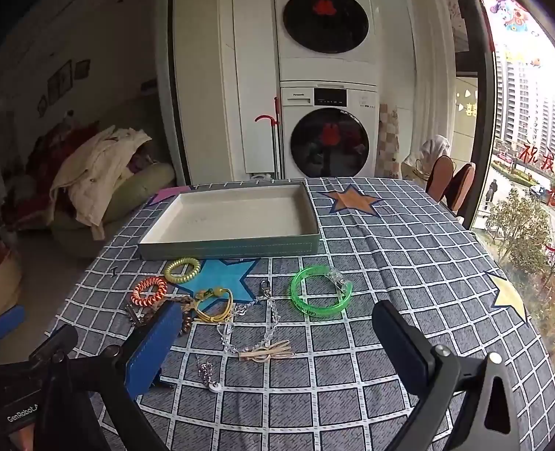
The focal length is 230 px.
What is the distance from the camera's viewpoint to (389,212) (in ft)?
1.42

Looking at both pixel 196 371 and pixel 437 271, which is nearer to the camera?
pixel 196 371

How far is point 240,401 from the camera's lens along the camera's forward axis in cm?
15.5

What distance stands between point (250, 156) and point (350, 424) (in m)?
1.49

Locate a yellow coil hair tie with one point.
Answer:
(182, 270)

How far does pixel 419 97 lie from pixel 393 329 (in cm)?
143.3

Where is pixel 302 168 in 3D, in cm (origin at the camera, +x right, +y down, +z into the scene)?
(15.8, -36.4, 141.4)

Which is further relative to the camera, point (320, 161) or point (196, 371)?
point (320, 161)

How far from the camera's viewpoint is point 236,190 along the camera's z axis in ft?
1.63

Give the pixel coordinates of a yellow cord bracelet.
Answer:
(214,303)

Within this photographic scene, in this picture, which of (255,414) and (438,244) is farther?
(438,244)

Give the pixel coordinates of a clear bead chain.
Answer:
(245, 329)

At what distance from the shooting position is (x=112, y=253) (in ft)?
1.20

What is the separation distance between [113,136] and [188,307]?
54.44 inches

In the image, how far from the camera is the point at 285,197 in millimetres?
503

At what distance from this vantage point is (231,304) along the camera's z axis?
0.820 feet

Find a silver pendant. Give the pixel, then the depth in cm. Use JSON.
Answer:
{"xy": [207, 376], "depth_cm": 17.6}

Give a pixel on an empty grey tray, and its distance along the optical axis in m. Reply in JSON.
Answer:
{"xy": [227, 249], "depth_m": 0.323}

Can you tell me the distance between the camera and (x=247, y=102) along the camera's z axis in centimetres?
126.1

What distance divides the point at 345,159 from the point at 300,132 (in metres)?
0.33

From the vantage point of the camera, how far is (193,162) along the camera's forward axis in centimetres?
117.6

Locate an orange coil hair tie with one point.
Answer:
(149, 292)

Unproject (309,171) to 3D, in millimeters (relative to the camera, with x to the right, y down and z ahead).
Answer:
(206, -349, 1419)
